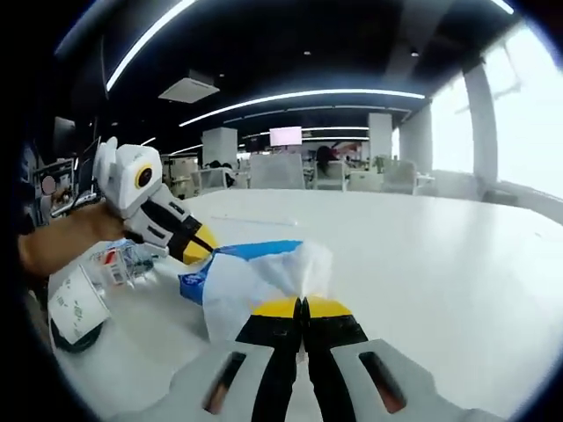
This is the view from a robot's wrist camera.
camera to the point at (353, 61) distance pls
Options: 2.45 metres | 4.33 metres
=> 2.45 metres
camera to the point at (216, 193) distance pls
Options: 2.01 metres | 3.78 metres | 7.13 metres | 1.07 metres
=> 1.07 metres
camera to the desk located at (422, 255) distance pls
Options: 0.19 metres | 0.43 metres | 0.12 metres | 0.28 metres
=> 0.28 metres
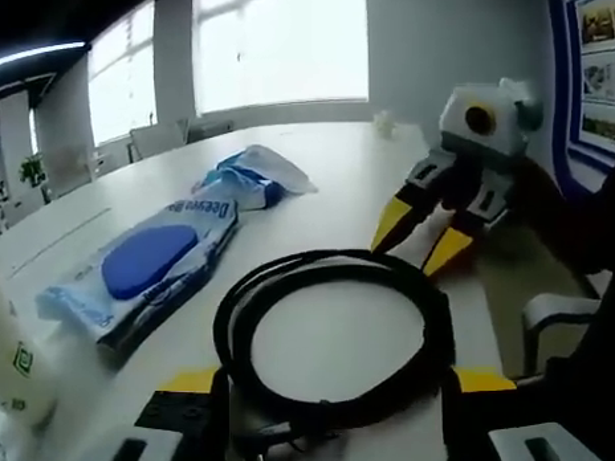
camera to the point at (147, 319) distance pls
Options: 0.16 metres | 0.10 metres | 0.07 metres | 0.04 metres
=> 0.16 metres
camera to the point at (469, 325) distance pls
Options: 0.10 metres | 0.14 metres | 0.20 metres
=> 0.14 metres
camera to the long white table located at (362, 341) distance pls
Options: 0.23 metres | 0.15 metres
=> 0.15 metres
